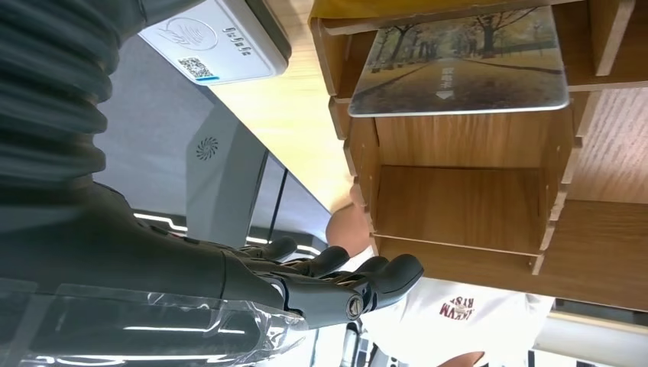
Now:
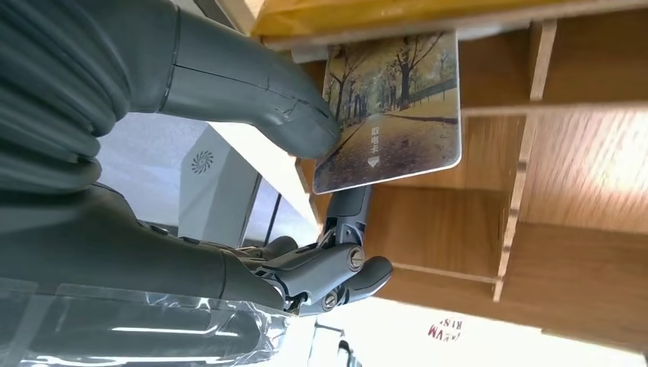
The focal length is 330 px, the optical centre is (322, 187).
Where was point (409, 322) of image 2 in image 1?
[421, 302]
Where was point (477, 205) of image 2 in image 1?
[514, 182]
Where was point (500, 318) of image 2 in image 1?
[535, 291]
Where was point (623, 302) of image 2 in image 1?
out of view
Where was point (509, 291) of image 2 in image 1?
[548, 265]
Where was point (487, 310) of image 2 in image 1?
[524, 283]
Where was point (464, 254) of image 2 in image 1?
[505, 230]
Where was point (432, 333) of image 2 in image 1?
[443, 312]
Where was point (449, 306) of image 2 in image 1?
[483, 281]
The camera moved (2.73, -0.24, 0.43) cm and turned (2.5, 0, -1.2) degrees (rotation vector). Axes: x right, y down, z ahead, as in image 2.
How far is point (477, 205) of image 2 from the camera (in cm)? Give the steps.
In image 1: (514, 182)
Lens distortion: small
With the camera's turn undone = (514, 182) rotated by (-2.5, 0, 1.2) degrees = (514, 200)
Disparity in x = 514 - 477 = 37 px
Pixels from centre = 514 - 322 = 192 px
Depth = (focal length × move right - pixels from centre × move ahead) / disparity = (330 × 2.73 - 192 × 0.43) / 37 = (900.9 - 82.56) / 37 = 818.34 / 37 = 22.1 cm
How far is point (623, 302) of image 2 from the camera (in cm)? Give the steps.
In image 1: out of view, so can't triangulate
Depth ≈ 18.6 cm
